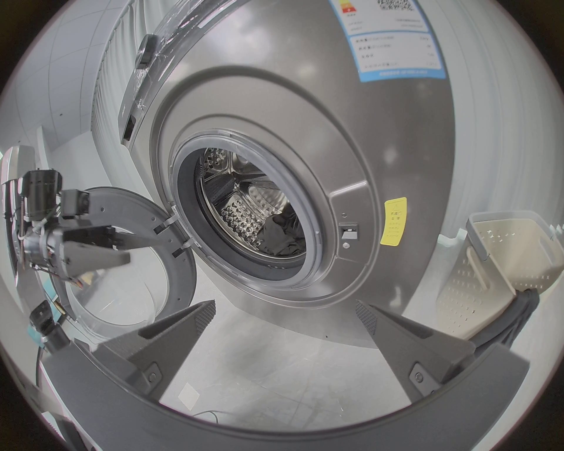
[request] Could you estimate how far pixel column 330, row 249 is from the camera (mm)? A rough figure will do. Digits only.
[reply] 193
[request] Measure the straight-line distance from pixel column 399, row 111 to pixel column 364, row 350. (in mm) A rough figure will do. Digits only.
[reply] 581
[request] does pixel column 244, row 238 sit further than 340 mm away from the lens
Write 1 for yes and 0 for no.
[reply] 1
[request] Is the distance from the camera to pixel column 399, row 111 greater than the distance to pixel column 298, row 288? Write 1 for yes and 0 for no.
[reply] 0
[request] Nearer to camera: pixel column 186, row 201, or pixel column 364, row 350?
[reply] pixel column 186, row 201
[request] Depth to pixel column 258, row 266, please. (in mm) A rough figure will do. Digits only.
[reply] 379
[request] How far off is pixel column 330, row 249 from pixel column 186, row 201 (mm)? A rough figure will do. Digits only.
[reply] 313
